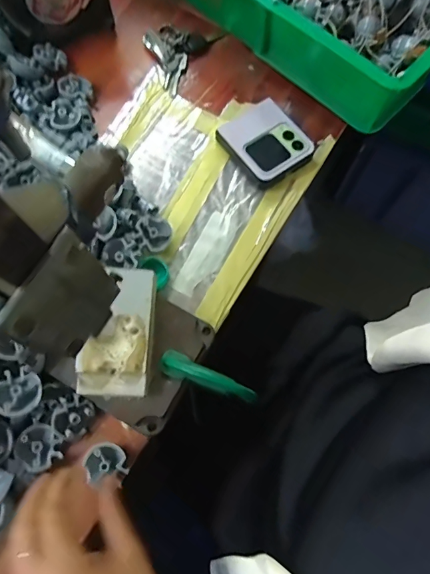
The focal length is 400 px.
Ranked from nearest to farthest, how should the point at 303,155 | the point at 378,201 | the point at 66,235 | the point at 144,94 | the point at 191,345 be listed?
the point at 66,235 → the point at 191,345 → the point at 303,155 → the point at 144,94 → the point at 378,201

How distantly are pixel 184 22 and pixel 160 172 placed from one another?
243 millimetres

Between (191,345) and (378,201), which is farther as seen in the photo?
(378,201)

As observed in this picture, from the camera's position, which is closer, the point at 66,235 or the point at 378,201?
the point at 66,235

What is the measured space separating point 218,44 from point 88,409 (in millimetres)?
461

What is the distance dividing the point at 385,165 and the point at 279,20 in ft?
2.370

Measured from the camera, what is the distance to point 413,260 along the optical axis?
1146 mm

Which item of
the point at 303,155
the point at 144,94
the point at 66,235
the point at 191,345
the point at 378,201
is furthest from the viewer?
the point at 378,201

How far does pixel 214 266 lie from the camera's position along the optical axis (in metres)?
0.417

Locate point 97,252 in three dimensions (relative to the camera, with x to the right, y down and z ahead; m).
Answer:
(-0.116, -0.034, 0.396)

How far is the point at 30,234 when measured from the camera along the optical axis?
0.157 meters

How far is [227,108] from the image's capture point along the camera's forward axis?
47.8 cm

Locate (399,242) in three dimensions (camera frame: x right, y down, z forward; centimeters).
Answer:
(53.0, -12.9, 115.5)

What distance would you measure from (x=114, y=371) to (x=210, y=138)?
28.2 centimetres

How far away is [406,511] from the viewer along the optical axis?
0.201 meters

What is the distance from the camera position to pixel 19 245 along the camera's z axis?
15.4 centimetres

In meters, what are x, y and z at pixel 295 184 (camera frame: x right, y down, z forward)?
(0.089, -0.113, 0.441)

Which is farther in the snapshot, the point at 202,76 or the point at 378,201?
the point at 378,201

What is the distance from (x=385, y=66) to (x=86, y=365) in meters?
0.441

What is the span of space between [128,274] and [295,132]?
0.248m

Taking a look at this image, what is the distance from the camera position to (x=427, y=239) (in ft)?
3.792

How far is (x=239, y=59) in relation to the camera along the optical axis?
51.0cm

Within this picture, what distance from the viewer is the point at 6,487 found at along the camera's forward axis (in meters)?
0.334
